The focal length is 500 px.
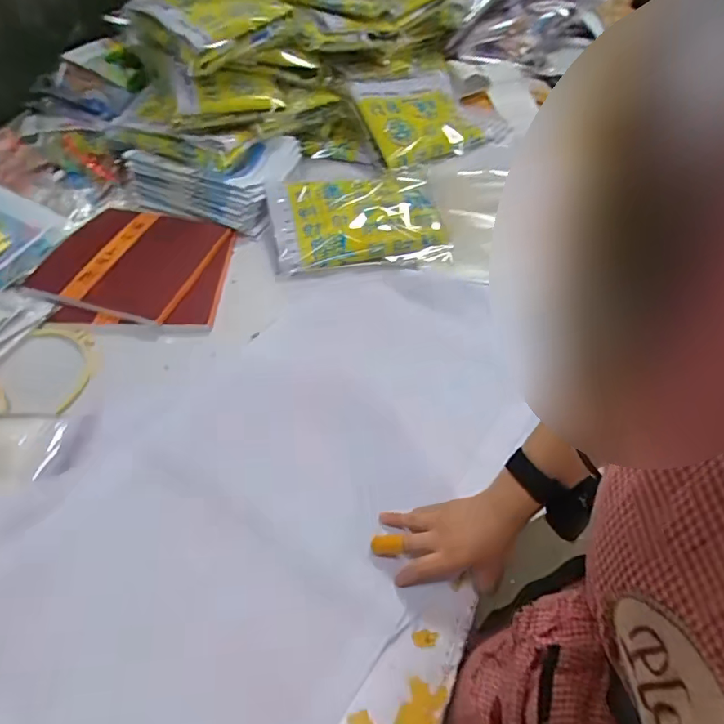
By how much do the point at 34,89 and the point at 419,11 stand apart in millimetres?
912

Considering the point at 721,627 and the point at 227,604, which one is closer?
the point at 721,627

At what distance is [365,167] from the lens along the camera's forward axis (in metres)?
1.104

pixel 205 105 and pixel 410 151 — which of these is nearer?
pixel 205 105

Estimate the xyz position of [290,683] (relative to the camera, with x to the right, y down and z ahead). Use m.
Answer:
(-0.086, 0.381, 0.590)

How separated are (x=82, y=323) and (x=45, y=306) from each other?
0.065 metres

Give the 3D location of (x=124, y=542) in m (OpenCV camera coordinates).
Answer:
(-0.295, 0.222, 0.606)

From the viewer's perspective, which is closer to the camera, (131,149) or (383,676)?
(383,676)

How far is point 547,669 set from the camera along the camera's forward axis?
0.335 m

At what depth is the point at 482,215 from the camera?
3.221 feet

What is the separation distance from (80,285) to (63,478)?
1.222ft

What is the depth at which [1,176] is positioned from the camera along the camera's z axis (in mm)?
895

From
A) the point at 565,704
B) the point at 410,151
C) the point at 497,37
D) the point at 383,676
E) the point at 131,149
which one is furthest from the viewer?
the point at 497,37

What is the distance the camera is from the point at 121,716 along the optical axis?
0.524 meters

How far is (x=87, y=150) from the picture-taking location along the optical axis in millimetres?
960

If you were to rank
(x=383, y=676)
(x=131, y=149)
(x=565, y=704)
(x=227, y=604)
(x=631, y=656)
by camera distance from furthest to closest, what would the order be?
(x=131, y=149) > (x=227, y=604) > (x=383, y=676) > (x=565, y=704) > (x=631, y=656)

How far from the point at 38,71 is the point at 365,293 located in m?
0.815

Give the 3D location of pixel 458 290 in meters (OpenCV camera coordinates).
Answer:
(0.170, -0.128, 0.889)

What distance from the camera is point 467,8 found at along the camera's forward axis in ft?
4.569

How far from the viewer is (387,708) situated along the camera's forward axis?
1.724 feet

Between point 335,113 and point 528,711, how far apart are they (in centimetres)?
110.2

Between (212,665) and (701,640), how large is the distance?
21.30 inches

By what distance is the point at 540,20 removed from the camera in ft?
4.694
